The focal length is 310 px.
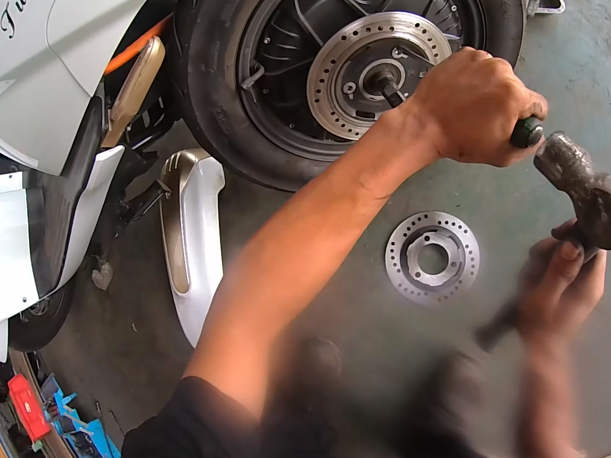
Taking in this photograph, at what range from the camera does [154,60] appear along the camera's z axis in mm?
240

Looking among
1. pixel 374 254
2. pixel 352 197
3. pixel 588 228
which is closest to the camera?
pixel 588 228

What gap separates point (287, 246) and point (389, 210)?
36.7cm

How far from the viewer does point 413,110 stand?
0.216m

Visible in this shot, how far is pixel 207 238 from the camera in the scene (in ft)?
2.155

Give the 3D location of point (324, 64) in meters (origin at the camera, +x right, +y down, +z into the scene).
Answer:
(0.011, -0.168, 0.288)

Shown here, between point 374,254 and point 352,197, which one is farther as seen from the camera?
point 374,254

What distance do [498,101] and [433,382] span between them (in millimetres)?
534

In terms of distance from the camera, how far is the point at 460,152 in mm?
207

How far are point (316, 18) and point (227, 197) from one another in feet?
1.575

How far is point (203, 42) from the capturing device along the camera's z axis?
254 mm

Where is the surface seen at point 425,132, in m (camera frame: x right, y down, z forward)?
(0.085, -0.072, 0.207)

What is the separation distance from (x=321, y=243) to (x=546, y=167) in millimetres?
176

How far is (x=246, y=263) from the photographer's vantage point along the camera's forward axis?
0.252 m

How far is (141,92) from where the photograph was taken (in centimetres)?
26.3

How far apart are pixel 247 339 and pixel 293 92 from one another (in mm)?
290

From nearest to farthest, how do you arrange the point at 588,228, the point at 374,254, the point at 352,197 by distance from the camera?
the point at 588,228 < the point at 352,197 < the point at 374,254

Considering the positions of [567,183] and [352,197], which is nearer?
[567,183]

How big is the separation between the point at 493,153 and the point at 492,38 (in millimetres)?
251

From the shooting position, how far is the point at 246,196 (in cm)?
68.8

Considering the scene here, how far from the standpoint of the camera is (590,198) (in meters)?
0.126

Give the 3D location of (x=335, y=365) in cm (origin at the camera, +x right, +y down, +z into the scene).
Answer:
(4.8, 26.1, 55.4)
